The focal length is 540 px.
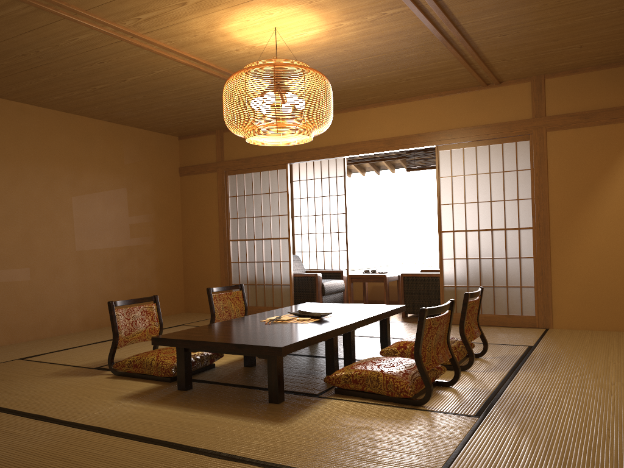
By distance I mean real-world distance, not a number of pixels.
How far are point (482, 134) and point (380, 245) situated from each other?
29.6 ft

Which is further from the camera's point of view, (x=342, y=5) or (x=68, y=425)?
(x=342, y=5)

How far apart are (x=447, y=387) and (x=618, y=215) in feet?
9.41

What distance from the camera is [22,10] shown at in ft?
11.5

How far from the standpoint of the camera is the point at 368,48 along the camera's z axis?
442 cm

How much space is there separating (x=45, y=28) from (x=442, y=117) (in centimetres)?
385

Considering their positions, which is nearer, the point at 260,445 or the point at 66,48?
the point at 260,445

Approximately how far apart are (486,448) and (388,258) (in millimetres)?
12154

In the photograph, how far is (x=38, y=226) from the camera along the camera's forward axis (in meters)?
5.79

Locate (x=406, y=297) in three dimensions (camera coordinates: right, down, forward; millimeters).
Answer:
(1119, 629, 6424)

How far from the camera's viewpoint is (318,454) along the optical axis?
236cm

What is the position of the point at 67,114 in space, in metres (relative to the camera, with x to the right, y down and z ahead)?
(-2.78, -1.48, 6.14)

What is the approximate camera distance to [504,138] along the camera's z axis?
554 centimetres

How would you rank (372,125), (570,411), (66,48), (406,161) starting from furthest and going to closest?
(406,161)
(372,125)
(66,48)
(570,411)

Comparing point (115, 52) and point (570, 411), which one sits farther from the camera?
point (115, 52)

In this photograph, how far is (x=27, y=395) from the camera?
350cm

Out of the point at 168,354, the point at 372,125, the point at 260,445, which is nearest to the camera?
the point at 260,445

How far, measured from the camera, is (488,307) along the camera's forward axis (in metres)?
8.13

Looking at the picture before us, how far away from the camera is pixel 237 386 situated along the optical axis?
11.7 ft

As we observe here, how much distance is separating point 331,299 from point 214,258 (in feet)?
5.57

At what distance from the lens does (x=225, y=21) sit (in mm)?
3796

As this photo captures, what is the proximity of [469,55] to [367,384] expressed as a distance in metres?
3.08

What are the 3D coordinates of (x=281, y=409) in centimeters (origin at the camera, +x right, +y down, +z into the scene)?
(-17, 92, 301)
